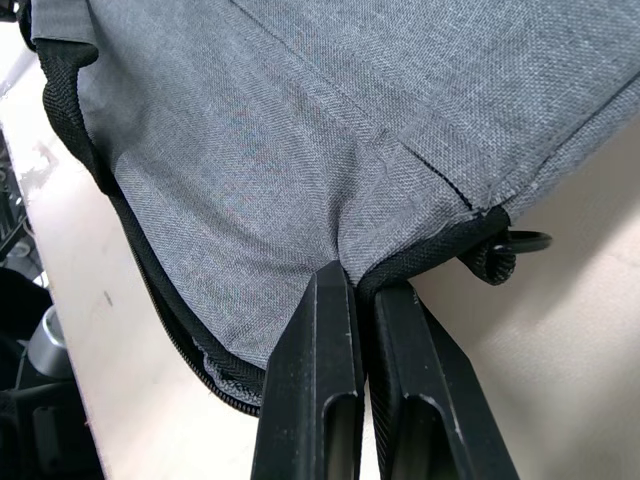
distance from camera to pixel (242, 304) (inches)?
4.4
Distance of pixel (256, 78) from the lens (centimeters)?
12.1
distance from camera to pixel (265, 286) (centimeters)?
11.0
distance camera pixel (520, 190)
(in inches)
2.7
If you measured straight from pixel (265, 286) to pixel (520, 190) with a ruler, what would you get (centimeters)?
6.8
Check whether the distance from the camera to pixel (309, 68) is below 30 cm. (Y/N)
Y
